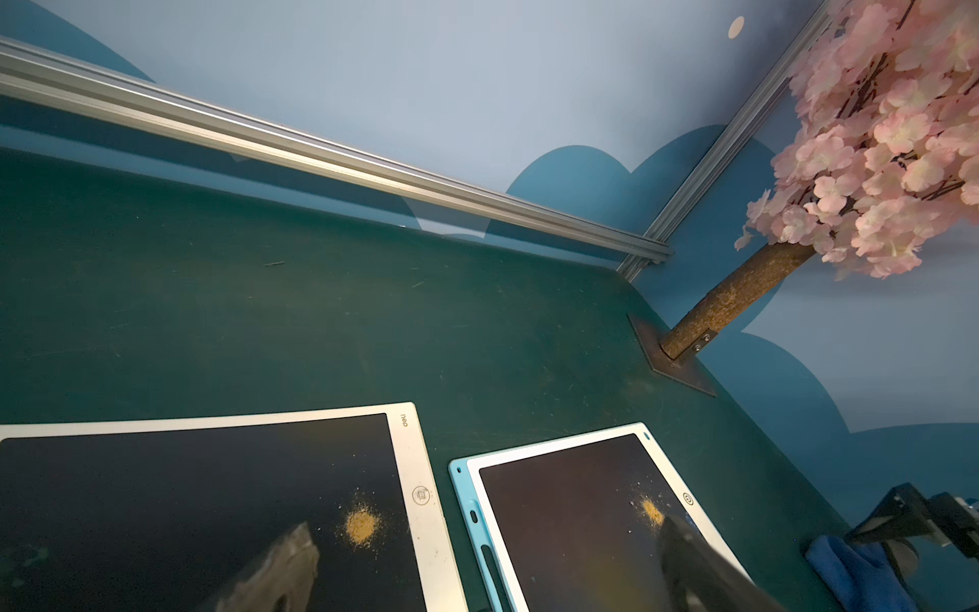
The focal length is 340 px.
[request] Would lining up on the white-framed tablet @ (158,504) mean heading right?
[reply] no
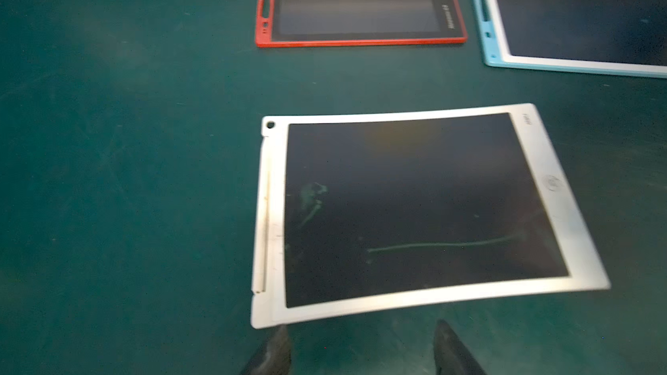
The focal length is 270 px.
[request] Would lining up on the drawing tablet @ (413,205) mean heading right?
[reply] yes
